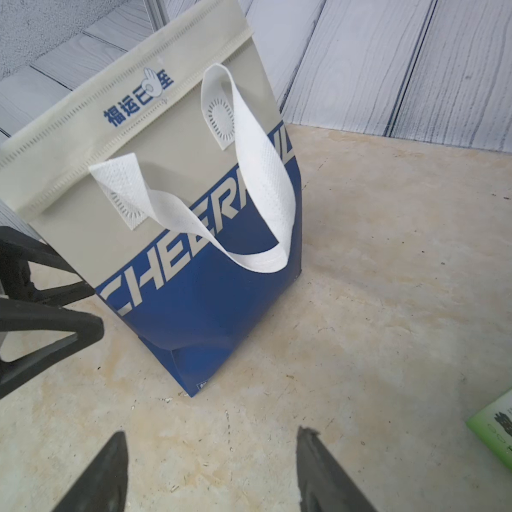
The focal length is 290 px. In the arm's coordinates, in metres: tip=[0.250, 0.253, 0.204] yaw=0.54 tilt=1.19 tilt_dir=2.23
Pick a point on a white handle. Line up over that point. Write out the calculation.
White handle: pixel (138, 201)
Spot straight below the gripper: (282, 497)
Error right in the picture ≈ -0.044 m
Error up in the picture ≈ 0.116 m
Picture right, in the arm's axes = (cos(yaw), sin(yaw)) = (cos(0.54), sin(0.54)) = (0.858, 0.514)
Picture up, in the arm's axes = (-sin(yaw), cos(yaw)) = (-0.514, 0.858)
Move = error right × picture right + error up × picture up = -0.044 × (0.858, 0.514) + 0.116 × (-0.514, 0.858) = (-0.097, 0.077) m
New position = tip + move = (0.250, 0.253) + (-0.097, 0.077) = (0.153, 0.330) m
Distance to move = √((-0.097)² + 0.077²) = 0.124 m
Already lined up (within 0.02 m)? 0.124 ≥ 0.02, so no
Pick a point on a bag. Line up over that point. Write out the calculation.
Bag: pixel (164, 143)
Spot straight below the gripper: (282, 497)
Error right in the picture ≈ -0.027 m
Error up in the picture ≈ 0.151 m
Picture right, in the arm's axes = (cos(yaw), sin(yaw)) = (cos(0.54), sin(0.54)) = (0.858, 0.514)
Picture up, in the arm's axes = (-sin(yaw), cos(yaw)) = (-0.514, 0.858)
Move = error right × picture right + error up × picture up = -0.027 × (0.858, 0.514) + 0.151 × (-0.514, 0.858) = (-0.101, 0.116) m
New position = tip + move = (0.250, 0.253) + (-0.101, 0.116) = (0.149, 0.369) m
Distance to move = √((-0.101)² + 0.116²) = 0.154 m
Already lined up (within 0.02 m)? 0.154 ≥ 0.02, so no
